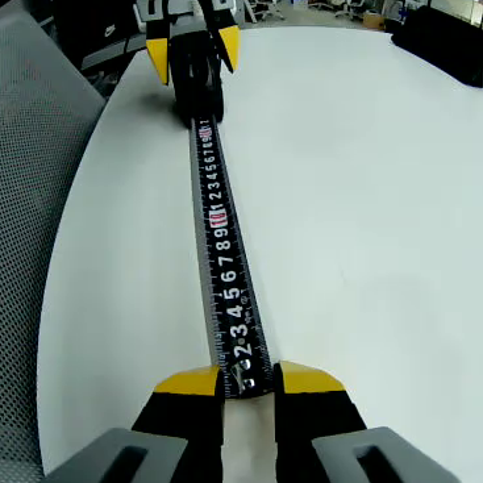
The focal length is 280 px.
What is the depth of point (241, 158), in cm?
21.7
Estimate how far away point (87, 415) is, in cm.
11.1
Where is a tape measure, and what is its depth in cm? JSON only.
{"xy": [240, 352], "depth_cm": 12.3}
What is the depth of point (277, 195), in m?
0.190
